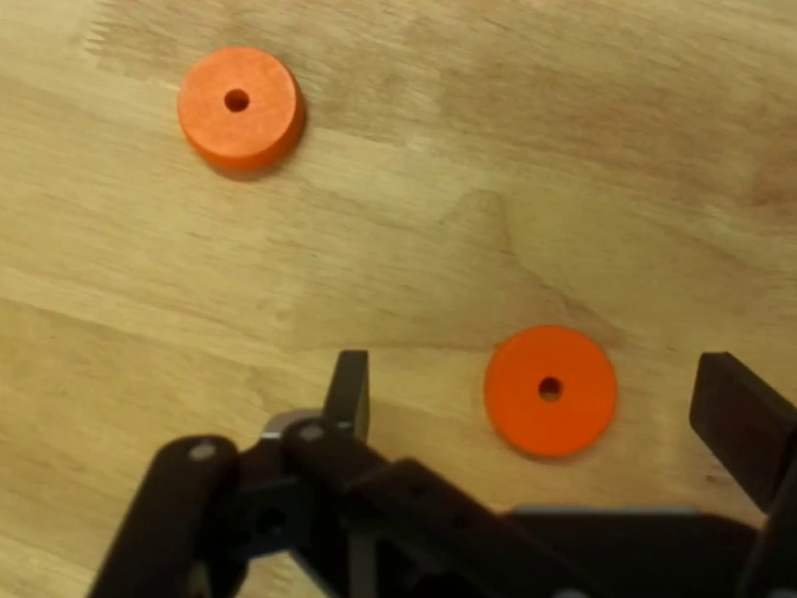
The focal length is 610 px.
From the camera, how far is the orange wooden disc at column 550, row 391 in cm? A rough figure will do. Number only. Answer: 18
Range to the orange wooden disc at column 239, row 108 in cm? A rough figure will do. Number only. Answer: 19
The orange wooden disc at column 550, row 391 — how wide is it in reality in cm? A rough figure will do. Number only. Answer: 4
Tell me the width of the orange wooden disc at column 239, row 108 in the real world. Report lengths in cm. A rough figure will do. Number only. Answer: 4
